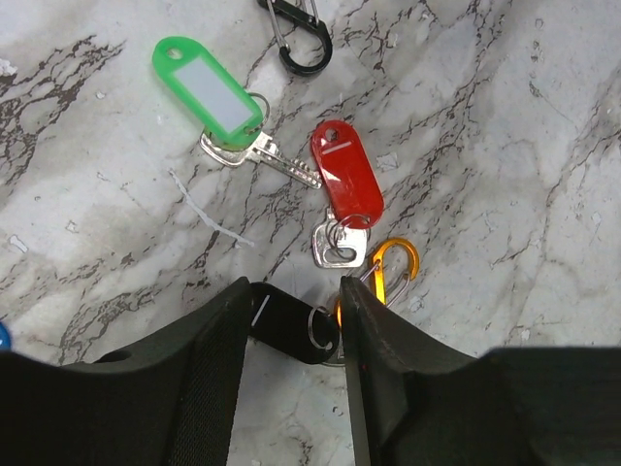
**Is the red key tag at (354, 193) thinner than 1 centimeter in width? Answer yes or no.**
No

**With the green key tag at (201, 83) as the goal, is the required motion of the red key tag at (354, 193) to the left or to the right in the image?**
left

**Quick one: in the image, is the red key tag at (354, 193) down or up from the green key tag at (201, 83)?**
down

